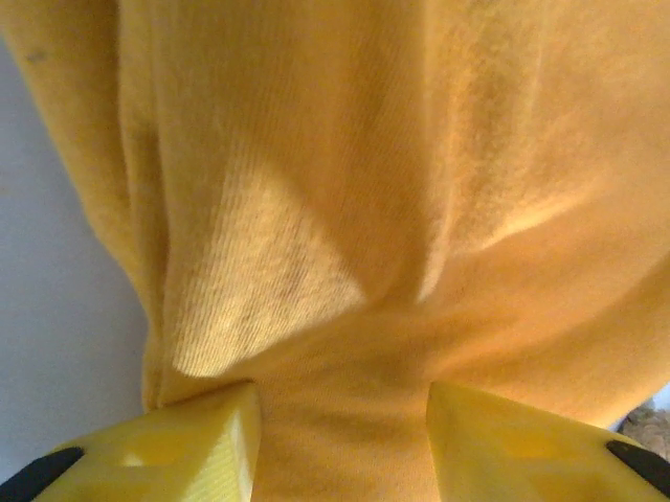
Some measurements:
(1) I wonder if pixel (438, 457) is further away from the camera than pixel (565, 309).
[A] Yes
[B] No
Solution: [B] No
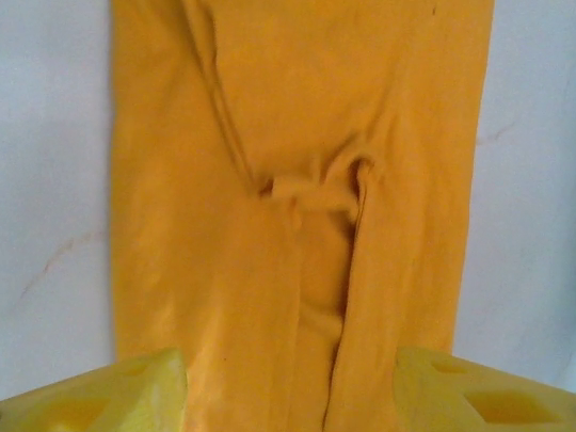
(2) I wonder if pixel (46, 210) is further away from the camera than pixel (408, 372).
[A] No
[B] Yes
Solution: [B] Yes
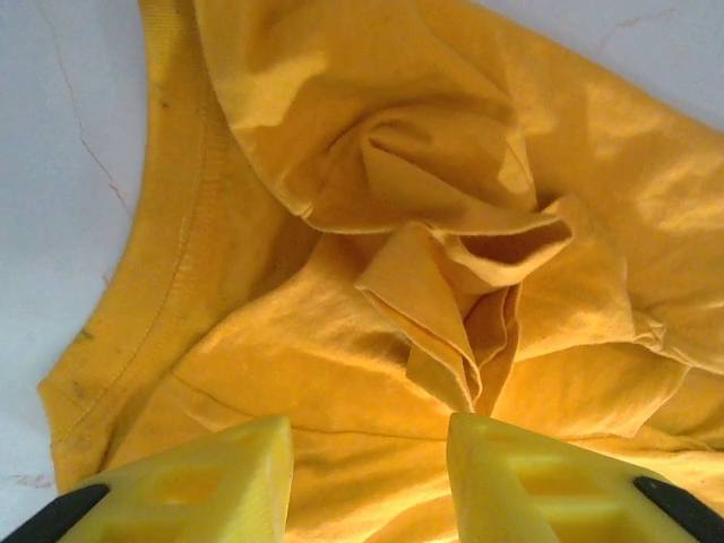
(3) I wonder if pixel (631, 315) is further away from the camera than pixel (85, 46).
[A] Yes
[B] No
Solution: [A] Yes
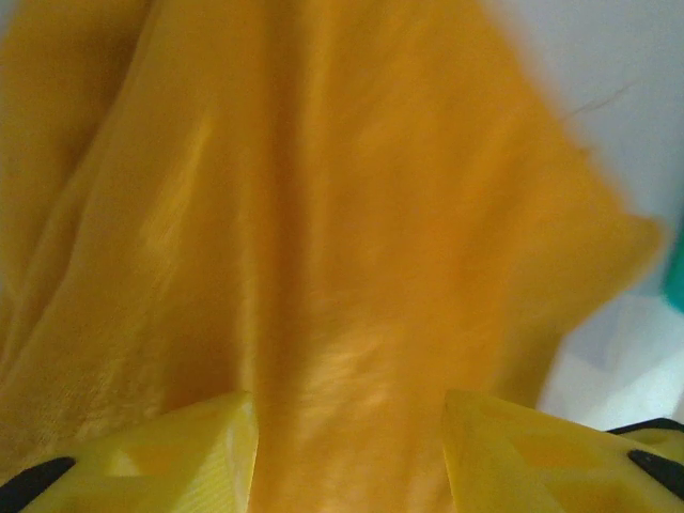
(4) I wonder if pixel (216, 97) is further away from the camera than pixel (352, 185).
[A] Yes
[B] No
Solution: [B] No
